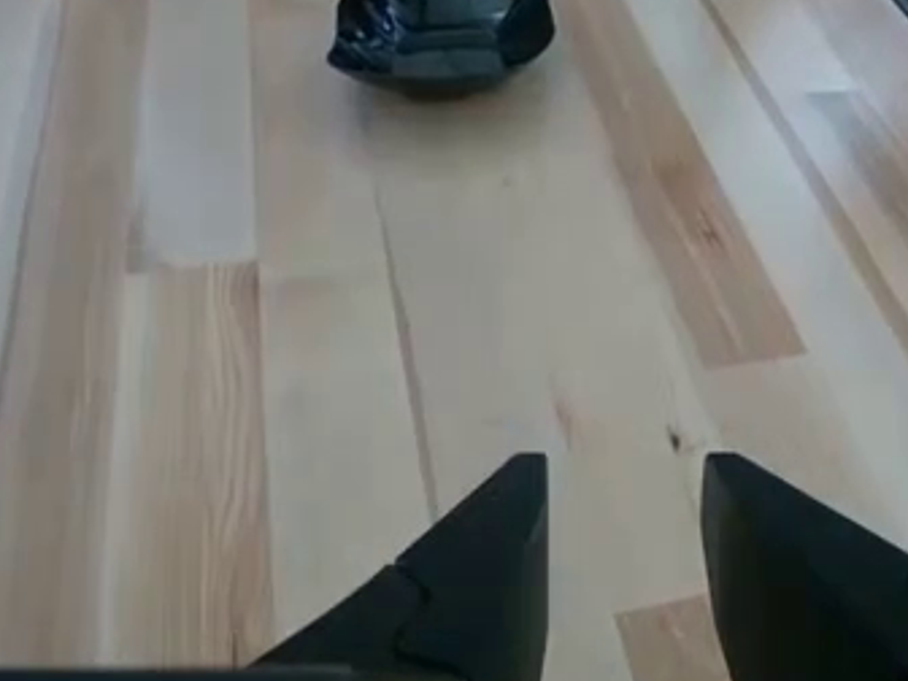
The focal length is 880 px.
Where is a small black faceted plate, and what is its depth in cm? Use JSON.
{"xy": [447, 25], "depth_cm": 36.8}
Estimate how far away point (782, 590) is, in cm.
8.0
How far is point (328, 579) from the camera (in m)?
0.234
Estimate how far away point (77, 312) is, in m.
0.284
